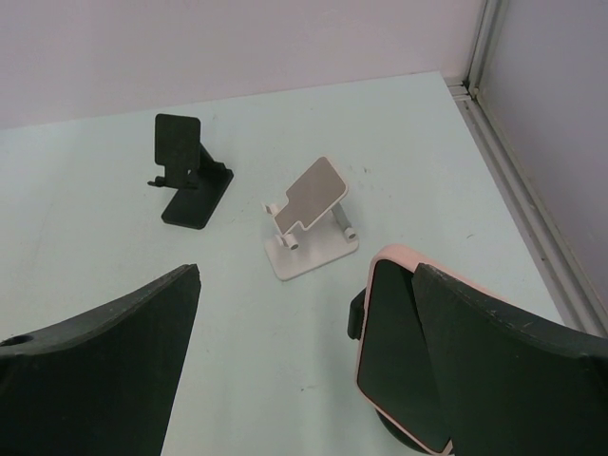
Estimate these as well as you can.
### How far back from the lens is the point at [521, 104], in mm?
562 millimeters

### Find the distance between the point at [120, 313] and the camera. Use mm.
94 millimeters

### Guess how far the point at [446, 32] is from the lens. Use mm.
622 millimeters

